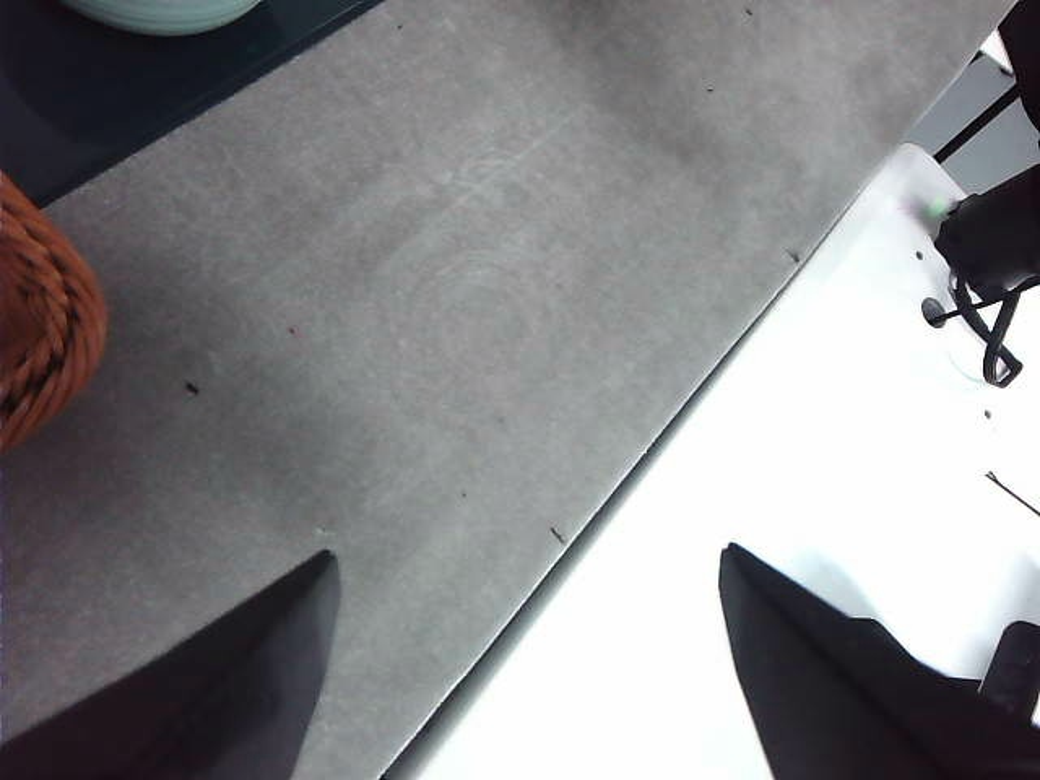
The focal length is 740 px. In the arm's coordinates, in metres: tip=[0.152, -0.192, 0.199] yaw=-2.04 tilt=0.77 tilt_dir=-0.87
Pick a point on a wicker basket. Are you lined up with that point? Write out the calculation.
Wicker basket: at (52, 307)
Going straight down, the gripper lands at: (372, 614)
Offset right in the image: about -0.106 m
Offset up in the image: about 0.079 m
Image right, in the arm's axes = (cos(yaw), sin(yaw)) = (cos(-2.04), sin(-2.04)) = (-0.452, -0.892)
Image up, in the arm's axes = (-sin(yaw), cos(yaw)) = (0.892, -0.452)
Move = offset right * image right + offset up * image up = -0.106 * (-0.452, -0.892) + 0.079 * (0.892, -0.452) = (0.118, 0.059) m
New position = tip + move = (0.152, -0.192) + (0.118, 0.059) = (0.270, -0.133) m
Length of the move = sqrt(0.118^2 + 0.059^2) = 0.132 m
Lined up (within 0.02 m)? 0.132 >= 0.02, so no
